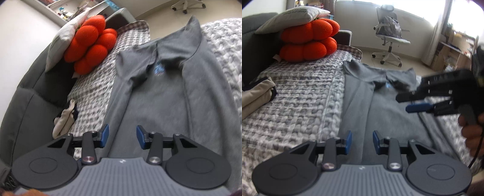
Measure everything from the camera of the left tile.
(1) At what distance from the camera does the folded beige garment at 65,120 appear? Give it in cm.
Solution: 46.5 cm
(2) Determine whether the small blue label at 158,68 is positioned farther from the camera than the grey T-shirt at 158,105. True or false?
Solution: true
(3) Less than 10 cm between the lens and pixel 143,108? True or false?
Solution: false
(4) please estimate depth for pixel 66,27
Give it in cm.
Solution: 47.8 cm
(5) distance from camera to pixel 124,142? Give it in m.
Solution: 0.218 m
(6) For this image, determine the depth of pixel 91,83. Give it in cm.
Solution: 55.0 cm
